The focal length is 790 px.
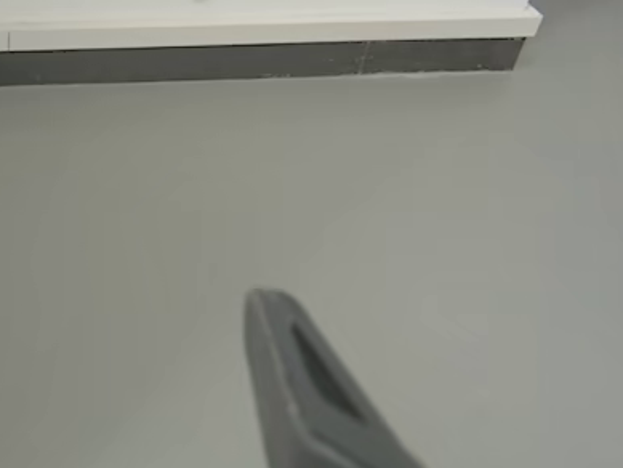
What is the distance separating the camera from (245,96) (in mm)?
926

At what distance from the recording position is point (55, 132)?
0.821 m

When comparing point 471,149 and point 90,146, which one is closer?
point 90,146

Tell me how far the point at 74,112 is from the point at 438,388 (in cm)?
47.4

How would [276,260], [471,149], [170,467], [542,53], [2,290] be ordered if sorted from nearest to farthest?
1. [170,467]
2. [2,290]
3. [276,260]
4. [471,149]
5. [542,53]

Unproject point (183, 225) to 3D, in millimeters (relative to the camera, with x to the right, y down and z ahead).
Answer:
(-118, -9, 751)

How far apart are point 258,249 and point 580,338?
0.271m

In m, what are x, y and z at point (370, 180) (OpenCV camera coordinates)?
(0.055, -0.054, 0.847)

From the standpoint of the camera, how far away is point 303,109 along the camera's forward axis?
3.027 feet

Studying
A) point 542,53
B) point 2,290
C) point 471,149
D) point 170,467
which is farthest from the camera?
point 542,53

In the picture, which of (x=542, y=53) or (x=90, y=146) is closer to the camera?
(x=90, y=146)

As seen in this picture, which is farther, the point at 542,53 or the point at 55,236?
the point at 542,53

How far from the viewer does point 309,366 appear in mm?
103

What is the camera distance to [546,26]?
115.1 centimetres

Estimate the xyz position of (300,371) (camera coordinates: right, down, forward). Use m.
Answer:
(-0.001, 0.017, 0.101)

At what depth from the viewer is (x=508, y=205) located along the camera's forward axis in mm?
854

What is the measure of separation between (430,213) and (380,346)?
0.184 metres

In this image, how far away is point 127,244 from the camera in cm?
71.8

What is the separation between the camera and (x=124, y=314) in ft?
2.149

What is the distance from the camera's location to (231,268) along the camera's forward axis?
71.9 centimetres

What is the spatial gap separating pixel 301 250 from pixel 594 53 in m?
0.549

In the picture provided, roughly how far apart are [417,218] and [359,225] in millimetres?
58

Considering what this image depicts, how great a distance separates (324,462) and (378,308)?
24.79 inches
